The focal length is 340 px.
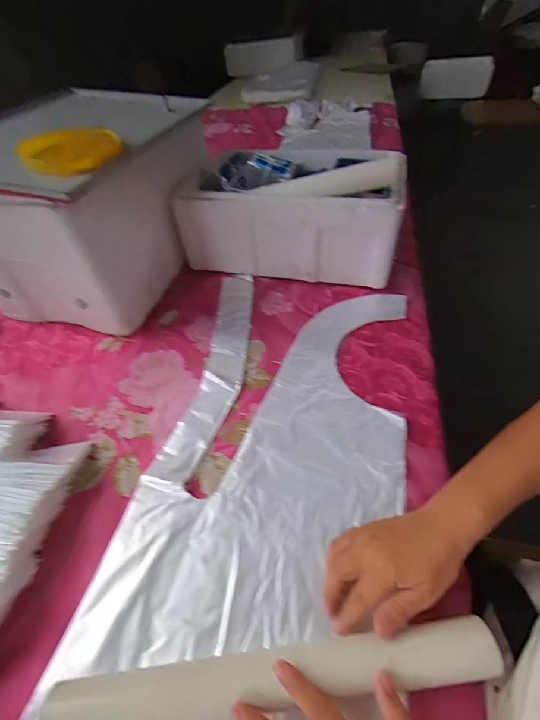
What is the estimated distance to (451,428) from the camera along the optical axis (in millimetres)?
1134

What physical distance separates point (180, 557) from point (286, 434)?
183 millimetres

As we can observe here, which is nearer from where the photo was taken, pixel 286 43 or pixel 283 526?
pixel 283 526

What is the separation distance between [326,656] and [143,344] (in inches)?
18.69

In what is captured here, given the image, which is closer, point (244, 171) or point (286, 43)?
point (244, 171)

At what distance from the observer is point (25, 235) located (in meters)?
0.451

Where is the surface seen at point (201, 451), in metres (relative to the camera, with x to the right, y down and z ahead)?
(-0.088, 0.118, 0.436)

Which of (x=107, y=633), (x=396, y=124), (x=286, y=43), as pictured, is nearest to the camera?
(x=107, y=633)

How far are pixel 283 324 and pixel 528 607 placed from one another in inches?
17.81

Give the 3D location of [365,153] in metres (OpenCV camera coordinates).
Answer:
(0.188, -0.405, 0.665)

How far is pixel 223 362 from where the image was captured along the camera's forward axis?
0.519 metres

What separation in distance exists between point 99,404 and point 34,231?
9.72 inches

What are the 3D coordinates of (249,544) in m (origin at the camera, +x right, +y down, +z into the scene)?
(-0.022, 0.198, 0.363)

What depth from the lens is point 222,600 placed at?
0.332 meters

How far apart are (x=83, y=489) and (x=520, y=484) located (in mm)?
473

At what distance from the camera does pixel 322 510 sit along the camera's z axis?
0.381 metres

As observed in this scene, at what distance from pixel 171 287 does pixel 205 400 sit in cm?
26.7

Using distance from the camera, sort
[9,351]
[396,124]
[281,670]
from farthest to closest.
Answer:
[396,124] → [9,351] → [281,670]

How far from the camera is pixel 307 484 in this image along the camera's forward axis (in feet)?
1.311

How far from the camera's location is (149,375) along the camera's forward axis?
0.529 meters

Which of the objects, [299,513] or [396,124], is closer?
[299,513]

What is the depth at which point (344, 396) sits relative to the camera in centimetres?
47.4

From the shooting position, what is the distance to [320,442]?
433 mm
